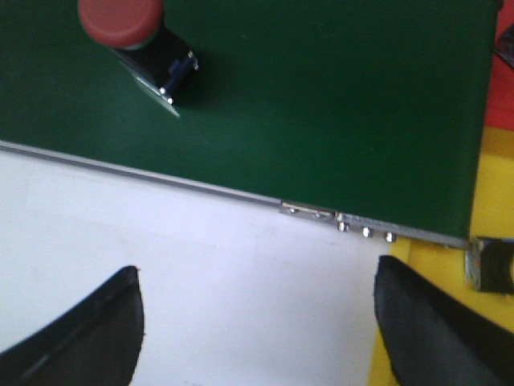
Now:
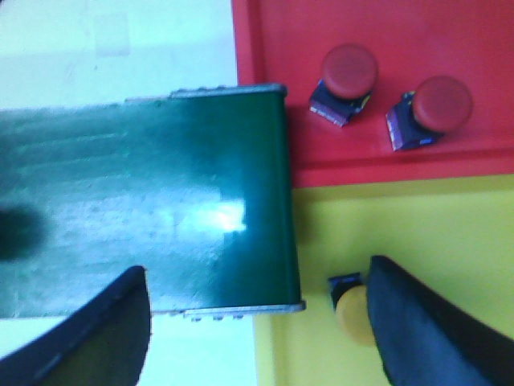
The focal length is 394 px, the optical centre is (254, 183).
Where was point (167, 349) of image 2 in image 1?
[273, 260]
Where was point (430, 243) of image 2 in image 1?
out of view
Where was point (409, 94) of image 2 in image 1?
out of view
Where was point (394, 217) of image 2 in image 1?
out of view
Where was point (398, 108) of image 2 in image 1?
out of view
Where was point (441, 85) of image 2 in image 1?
out of view
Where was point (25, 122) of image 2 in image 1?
out of view
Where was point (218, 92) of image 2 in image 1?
out of view
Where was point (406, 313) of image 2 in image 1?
on the gripper
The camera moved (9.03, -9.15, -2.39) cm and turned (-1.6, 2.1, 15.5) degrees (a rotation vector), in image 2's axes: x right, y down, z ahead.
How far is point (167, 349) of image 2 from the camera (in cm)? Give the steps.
Same point in image 1: (273, 260)
Lens distortion: small
With the camera's turn undone = (273, 260) rotated by (1.6, -2.1, -15.5) degrees = (277, 243)
Disparity in x = 277 - 167 = 110 px
Pixels from centre = 277 - 254 = 23 px
Depth = (focal length * move right - pixels from centre * move ahead) / disparity = (394 * 9.03 - 23 * (-2.39)) / 110 = (3557.82 - (-54.97)) / 110 = 3612.79 / 110 = 32.8 cm
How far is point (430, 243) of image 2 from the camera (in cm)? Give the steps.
Same point in image 1: out of view, so can't triangulate
Depth: about 33.0 cm
